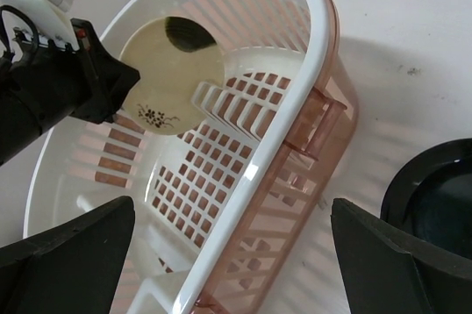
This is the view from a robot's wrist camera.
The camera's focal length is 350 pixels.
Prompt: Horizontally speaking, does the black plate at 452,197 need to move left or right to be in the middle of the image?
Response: Left

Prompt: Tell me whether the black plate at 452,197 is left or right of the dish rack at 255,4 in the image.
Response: Right

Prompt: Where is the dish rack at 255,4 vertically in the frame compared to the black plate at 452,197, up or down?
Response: Up

